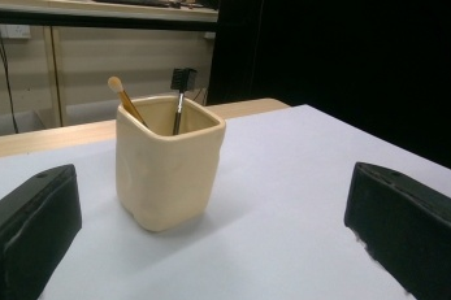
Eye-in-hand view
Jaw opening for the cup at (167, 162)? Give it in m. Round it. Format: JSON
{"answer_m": 0.10}

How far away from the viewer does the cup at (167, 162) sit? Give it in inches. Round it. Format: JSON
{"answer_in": 9}

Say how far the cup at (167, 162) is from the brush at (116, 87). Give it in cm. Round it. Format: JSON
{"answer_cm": 8}

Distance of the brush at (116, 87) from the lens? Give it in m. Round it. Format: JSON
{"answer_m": 0.25}

